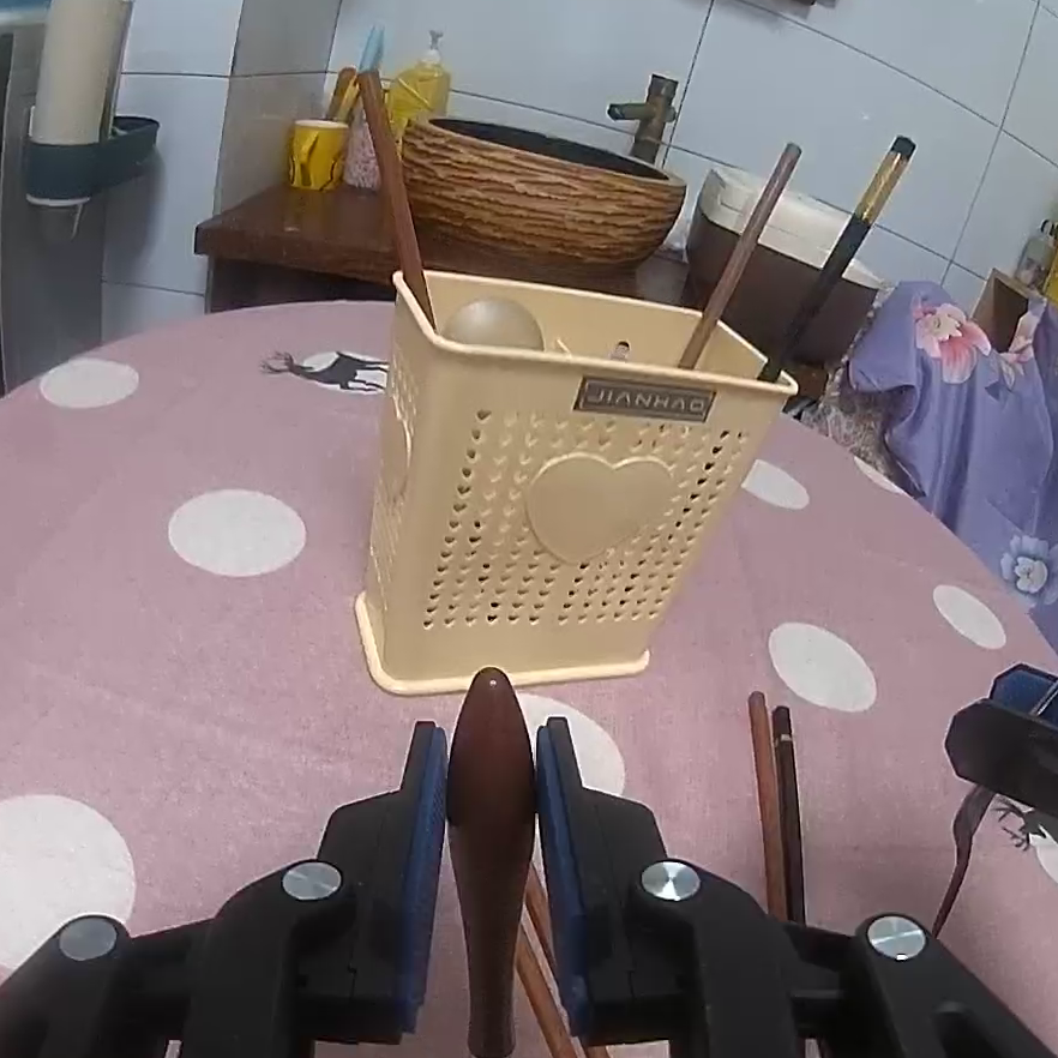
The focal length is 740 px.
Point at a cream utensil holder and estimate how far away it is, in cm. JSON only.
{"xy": [553, 488], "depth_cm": 25.1}
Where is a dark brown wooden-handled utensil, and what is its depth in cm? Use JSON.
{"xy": [787, 163], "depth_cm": 27.9}
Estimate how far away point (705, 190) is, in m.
0.843
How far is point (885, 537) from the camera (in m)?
0.520
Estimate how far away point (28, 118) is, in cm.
55.4
